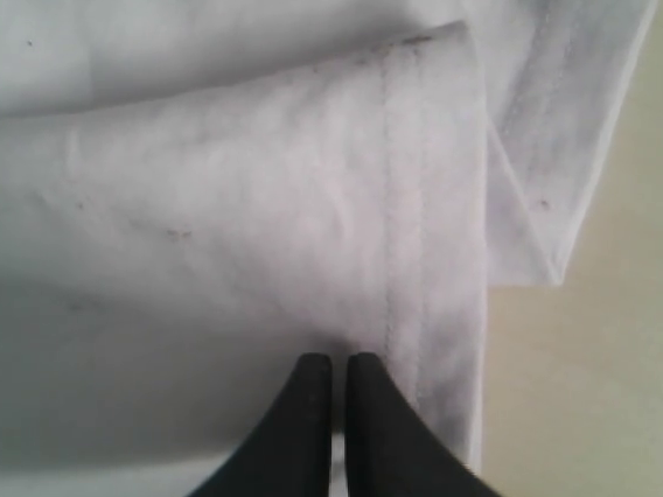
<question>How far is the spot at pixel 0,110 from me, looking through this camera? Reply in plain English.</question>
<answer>Estimated at 0.114 m.</answer>
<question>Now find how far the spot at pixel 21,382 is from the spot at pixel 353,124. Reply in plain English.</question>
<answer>0.085 m or so.</answer>
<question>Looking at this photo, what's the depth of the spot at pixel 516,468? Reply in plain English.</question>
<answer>It's roughly 0.123 m from the lens.</answer>
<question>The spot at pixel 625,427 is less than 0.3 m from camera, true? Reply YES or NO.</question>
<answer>YES.</answer>
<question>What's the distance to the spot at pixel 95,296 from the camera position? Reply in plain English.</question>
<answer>Roughly 0.118 m from the viewpoint.</answer>
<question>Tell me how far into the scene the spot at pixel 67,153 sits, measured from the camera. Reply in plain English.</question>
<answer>Roughly 0.108 m from the viewpoint.</answer>
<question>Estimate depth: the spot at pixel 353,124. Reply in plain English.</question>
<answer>Estimated at 0.107 m.</answer>
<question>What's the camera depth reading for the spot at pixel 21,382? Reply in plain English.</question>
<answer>I'd say 0.119 m.</answer>
